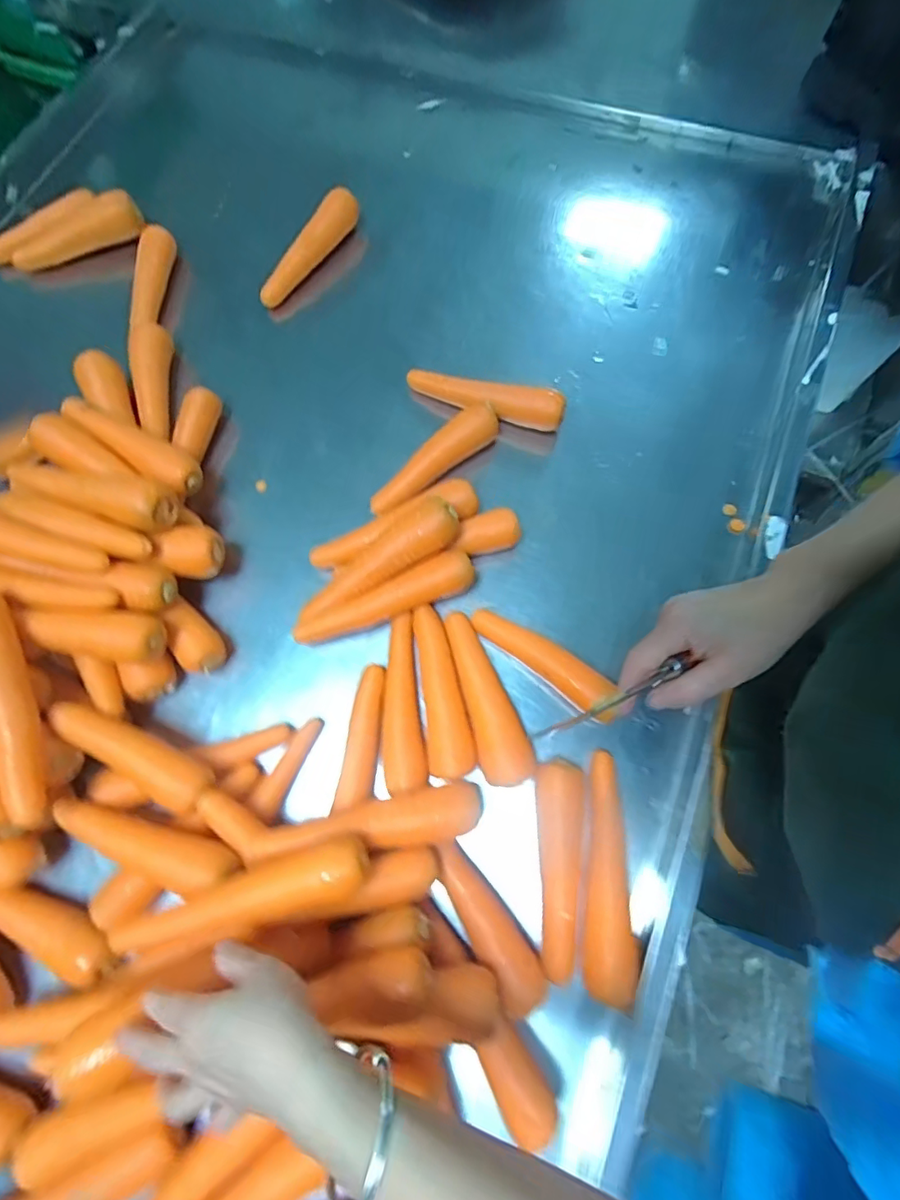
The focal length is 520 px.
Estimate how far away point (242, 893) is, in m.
0.359
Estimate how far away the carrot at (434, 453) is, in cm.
56.3
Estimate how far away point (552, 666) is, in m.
0.482
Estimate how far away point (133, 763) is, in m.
0.428
